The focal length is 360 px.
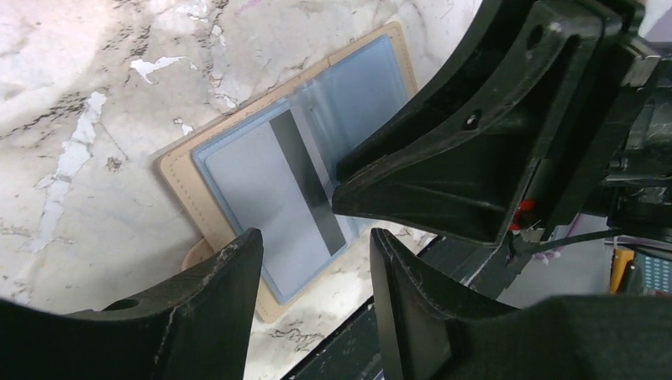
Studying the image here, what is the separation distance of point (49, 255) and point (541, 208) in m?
0.193

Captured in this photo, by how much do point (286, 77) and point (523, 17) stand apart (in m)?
0.106

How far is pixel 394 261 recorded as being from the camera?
0.344 feet

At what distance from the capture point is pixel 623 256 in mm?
730

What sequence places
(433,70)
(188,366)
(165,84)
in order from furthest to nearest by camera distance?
(433,70) → (165,84) → (188,366)

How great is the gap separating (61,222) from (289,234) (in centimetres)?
9.5

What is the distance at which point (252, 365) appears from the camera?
193mm

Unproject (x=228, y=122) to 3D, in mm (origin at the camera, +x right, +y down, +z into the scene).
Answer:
(-48, -30, 160)

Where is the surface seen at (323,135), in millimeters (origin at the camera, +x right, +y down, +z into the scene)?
(-6, -29, 191)

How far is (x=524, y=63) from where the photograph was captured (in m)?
0.117

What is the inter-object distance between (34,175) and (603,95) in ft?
0.617

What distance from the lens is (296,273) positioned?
195 mm

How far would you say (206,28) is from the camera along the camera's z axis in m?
0.151

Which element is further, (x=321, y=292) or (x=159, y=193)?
(x=321, y=292)

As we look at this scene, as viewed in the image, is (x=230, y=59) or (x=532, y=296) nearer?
(x=230, y=59)

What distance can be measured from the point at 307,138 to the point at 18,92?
111mm

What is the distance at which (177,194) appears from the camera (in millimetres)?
152

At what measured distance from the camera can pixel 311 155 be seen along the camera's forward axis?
0.612 ft

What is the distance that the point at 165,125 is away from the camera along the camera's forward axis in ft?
0.480

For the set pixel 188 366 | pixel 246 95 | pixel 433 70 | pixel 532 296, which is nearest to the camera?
pixel 188 366

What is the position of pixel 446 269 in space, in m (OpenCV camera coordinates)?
(0.094, 0.068, 0.310)

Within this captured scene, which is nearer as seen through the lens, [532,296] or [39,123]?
[39,123]

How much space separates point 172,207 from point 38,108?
57mm
